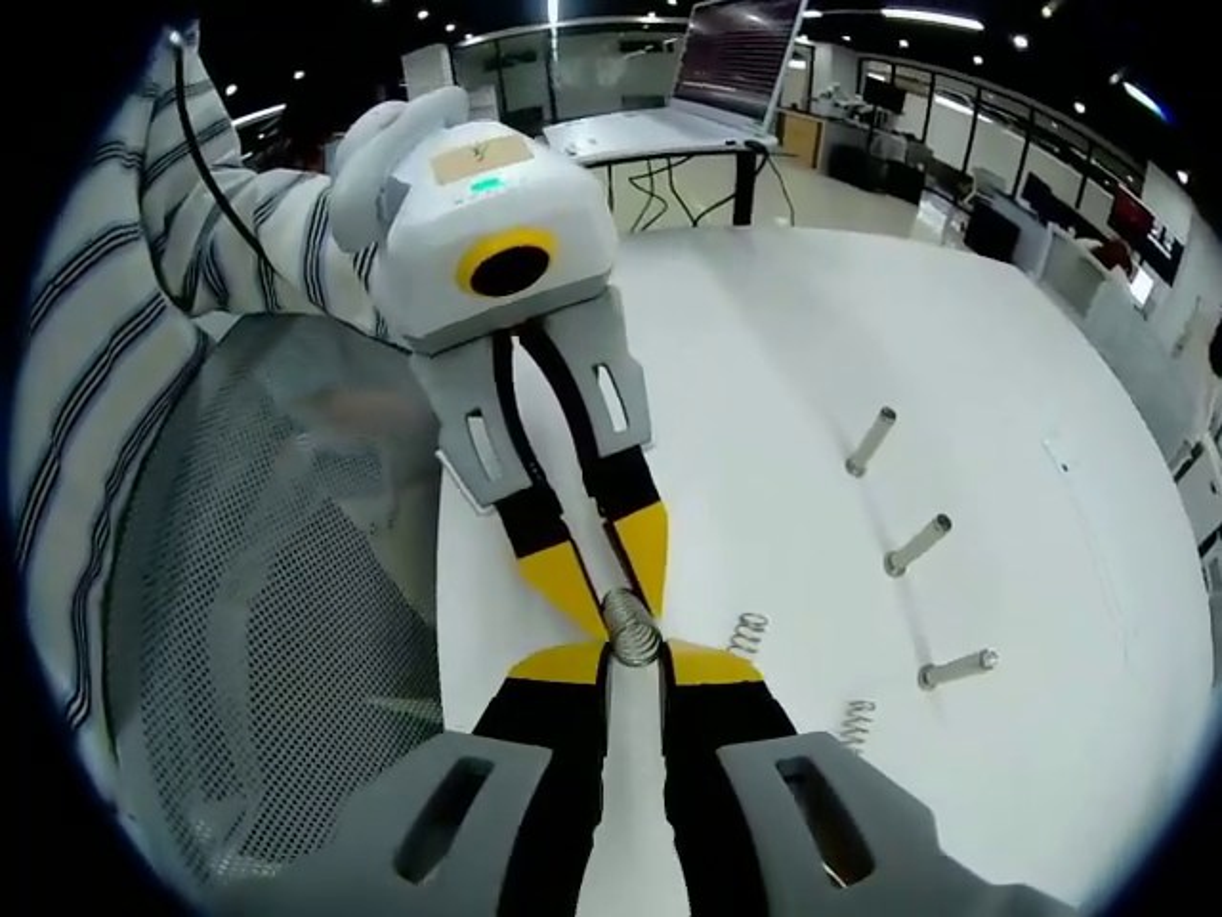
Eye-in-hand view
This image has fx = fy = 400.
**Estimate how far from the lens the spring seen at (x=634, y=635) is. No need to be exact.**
12 cm or so.

